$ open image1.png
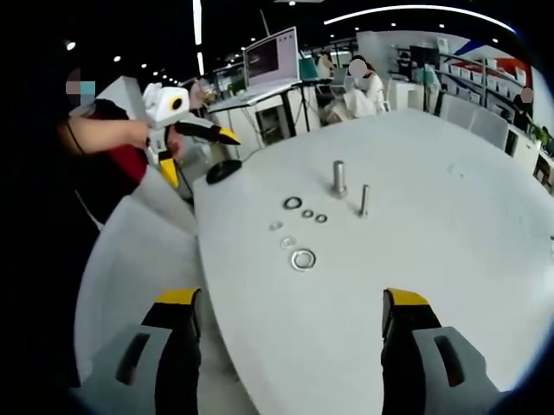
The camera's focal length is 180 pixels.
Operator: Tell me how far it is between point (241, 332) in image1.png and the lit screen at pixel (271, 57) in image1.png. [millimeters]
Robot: Close to 856 mm.
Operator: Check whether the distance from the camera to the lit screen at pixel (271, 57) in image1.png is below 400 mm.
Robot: Nope
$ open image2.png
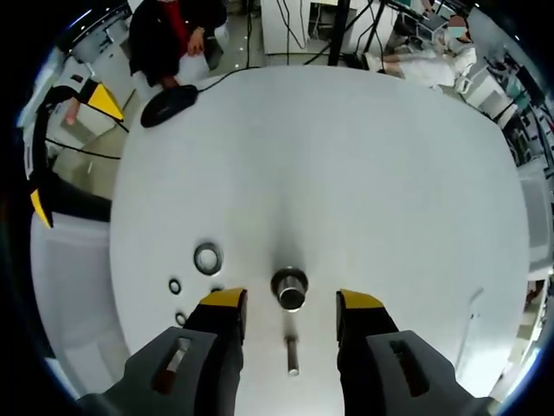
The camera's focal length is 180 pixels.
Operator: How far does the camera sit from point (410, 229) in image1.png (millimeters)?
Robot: Point (410, 229) in image1.png sits about 234 mm away.
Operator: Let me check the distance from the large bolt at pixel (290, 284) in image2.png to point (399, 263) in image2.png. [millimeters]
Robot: About 139 mm.
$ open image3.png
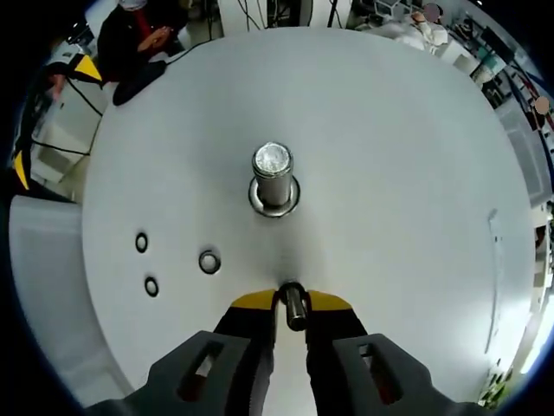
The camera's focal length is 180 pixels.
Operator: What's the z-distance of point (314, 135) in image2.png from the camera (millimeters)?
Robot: That's 207 mm.
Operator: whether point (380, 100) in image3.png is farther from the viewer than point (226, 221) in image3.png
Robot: Yep
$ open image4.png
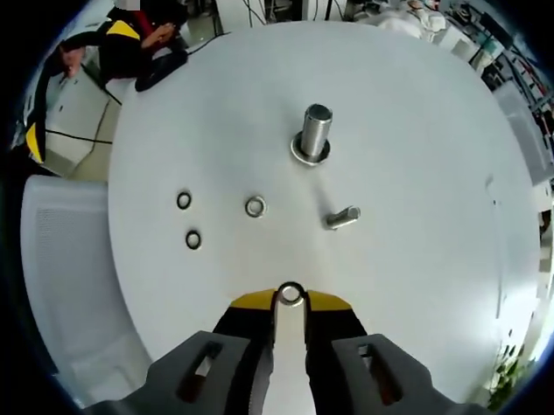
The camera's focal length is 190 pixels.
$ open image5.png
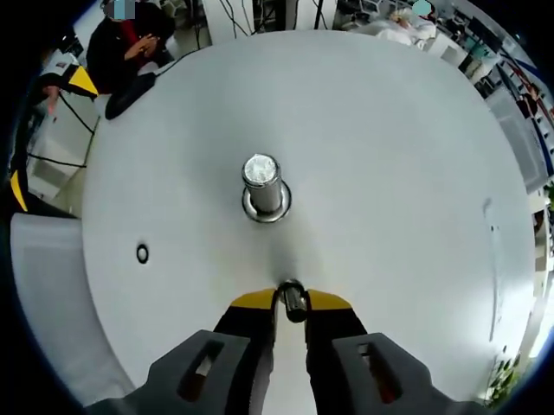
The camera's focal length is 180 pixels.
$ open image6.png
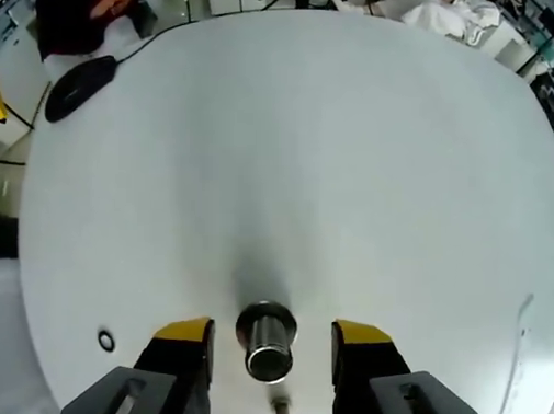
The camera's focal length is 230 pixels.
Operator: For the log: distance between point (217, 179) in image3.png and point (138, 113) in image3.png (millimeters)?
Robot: They're about 177 mm apart.
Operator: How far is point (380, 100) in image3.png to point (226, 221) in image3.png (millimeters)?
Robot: Around 214 mm, point to point.
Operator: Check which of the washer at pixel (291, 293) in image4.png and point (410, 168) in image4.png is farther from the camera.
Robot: It would be point (410, 168) in image4.png.
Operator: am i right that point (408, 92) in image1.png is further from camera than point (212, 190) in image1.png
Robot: Yep
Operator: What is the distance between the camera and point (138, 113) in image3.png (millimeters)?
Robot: It's roughly 164 mm from the lens.
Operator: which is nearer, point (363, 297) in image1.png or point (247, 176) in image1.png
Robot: Point (363, 297) in image1.png is closer to the camera.
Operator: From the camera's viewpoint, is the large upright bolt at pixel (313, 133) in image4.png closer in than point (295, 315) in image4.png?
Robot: Yep
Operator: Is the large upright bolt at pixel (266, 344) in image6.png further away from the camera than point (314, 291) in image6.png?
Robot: Nope
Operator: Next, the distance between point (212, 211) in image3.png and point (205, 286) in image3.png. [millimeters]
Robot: Somewhere around 60 mm.
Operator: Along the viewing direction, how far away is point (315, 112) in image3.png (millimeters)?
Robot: Depth: 160 mm.
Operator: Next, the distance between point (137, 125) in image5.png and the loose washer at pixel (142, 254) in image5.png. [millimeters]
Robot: Around 171 mm.
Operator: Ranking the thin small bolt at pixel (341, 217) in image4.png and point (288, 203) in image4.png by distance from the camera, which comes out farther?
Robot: Point (288, 203) in image4.png is the farther one.
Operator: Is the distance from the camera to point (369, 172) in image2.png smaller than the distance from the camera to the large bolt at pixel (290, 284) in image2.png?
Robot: Nope
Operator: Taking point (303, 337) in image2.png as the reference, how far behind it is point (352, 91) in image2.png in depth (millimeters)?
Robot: My estimate is 67 mm.
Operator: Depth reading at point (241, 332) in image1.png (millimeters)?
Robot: 183 mm.
